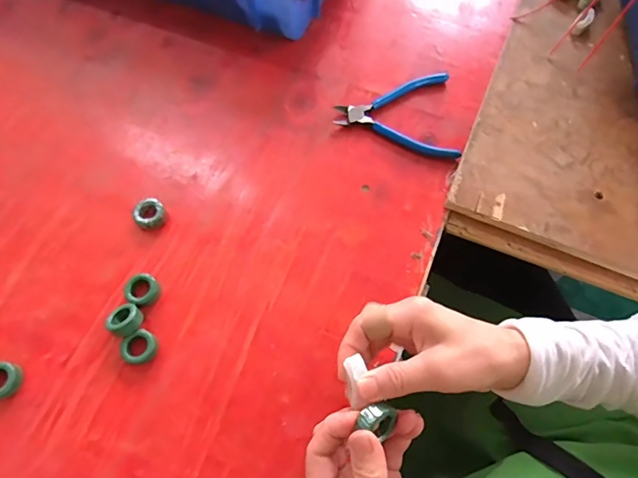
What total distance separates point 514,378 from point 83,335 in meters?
0.381

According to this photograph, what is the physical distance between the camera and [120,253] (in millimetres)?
457

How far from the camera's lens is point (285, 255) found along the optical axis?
446 mm

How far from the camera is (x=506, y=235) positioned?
44.6 centimetres

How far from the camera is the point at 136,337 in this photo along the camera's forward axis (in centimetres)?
40.8

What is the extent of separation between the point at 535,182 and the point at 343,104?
0.786ft

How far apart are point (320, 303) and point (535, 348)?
20.2 centimetres

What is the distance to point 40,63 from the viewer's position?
56.1 cm

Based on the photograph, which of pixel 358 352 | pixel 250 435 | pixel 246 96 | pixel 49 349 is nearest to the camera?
pixel 358 352

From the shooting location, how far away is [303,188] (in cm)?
48.0

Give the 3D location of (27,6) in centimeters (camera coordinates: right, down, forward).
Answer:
(-38.3, -30.9, 60.2)

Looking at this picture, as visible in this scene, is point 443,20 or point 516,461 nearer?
point 516,461

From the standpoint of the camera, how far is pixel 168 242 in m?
0.458

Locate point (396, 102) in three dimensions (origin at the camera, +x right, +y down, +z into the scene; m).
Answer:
(0.094, -0.166, 0.513)

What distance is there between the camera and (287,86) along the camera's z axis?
535 millimetres

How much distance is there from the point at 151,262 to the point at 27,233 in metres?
0.137

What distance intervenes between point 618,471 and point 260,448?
1.139ft

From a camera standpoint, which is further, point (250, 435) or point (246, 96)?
point (246, 96)

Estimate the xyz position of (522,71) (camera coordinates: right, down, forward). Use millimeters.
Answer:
(250, -207, 510)

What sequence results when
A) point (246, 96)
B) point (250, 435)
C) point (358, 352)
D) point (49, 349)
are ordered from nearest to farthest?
point (358, 352)
point (250, 435)
point (49, 349)
point (246, 96)

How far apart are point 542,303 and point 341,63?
0.421 m

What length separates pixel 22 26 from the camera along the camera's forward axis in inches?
23.15

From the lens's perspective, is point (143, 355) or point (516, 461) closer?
point (143, 355)
